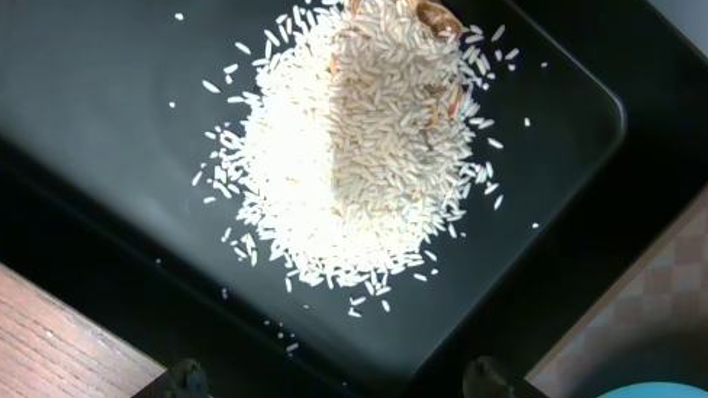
**How far does the camera sit from point (45, 89)? In inches, please.**
6.9 in

**How far does the camera sit from point (681, 318)? In inches, please.**
8.3 in

**How far does the camera sit from point (99, 132)? In inches, please.**
7.1 in

**How far does the camera sit from point (641, 376)? In inches, please.**
8.5 in

**How far does the camera sit from point (692, 265)? In inches, please.**
8.1 in

**How far does the camera sit from point (202, 260)? In inches, please.**
7.6 in

**Point (45, 89) from point (641, 376), distance? In inches, please.**
11.1 in

**How far is point (515, 395) from where the picture was taken? In inches, please.**
2.9 in

